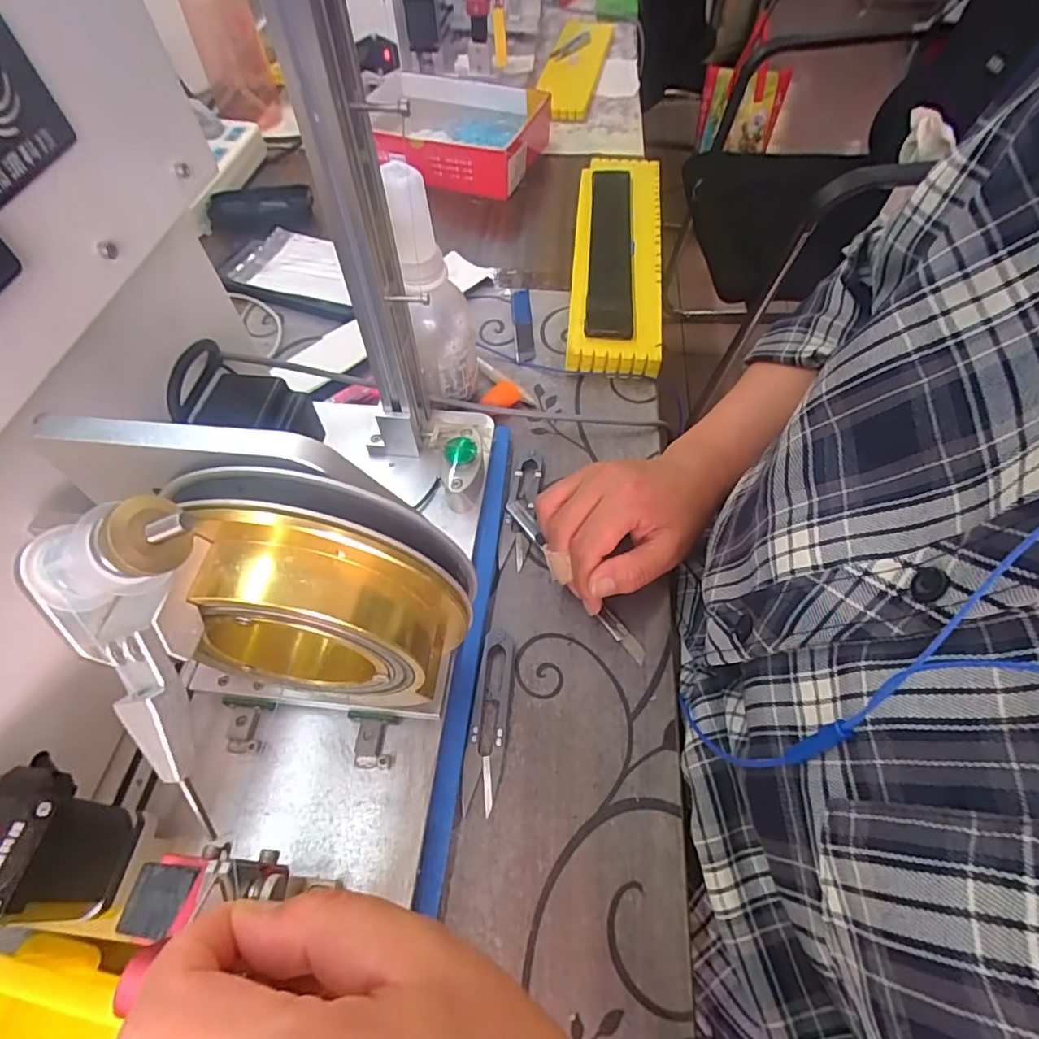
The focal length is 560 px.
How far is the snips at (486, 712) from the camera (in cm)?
33.1
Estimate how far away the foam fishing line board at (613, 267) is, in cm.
56.8
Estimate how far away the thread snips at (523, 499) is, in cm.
41.6
